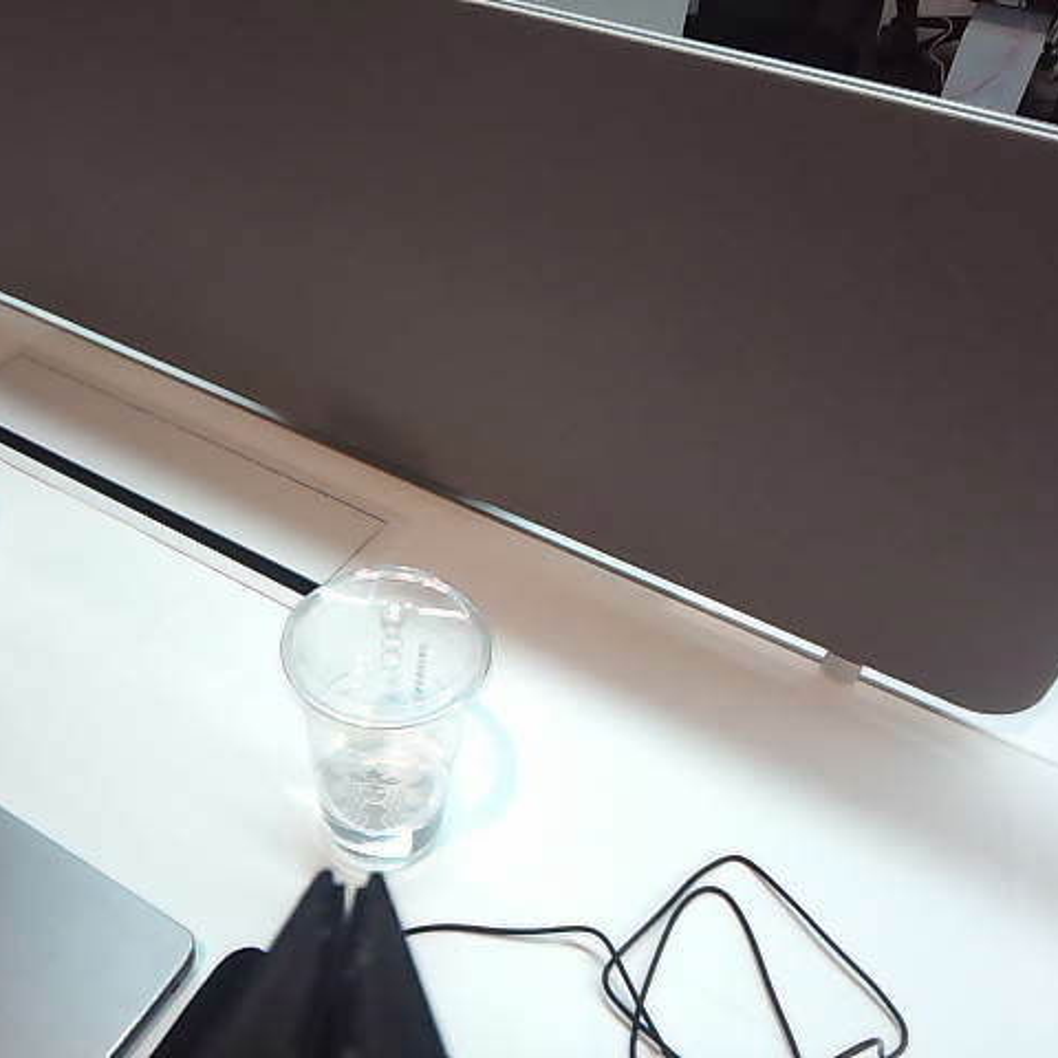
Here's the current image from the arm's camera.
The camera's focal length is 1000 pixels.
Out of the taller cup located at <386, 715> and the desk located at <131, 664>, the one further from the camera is the desk.
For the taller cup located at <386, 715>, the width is eight centimetres.
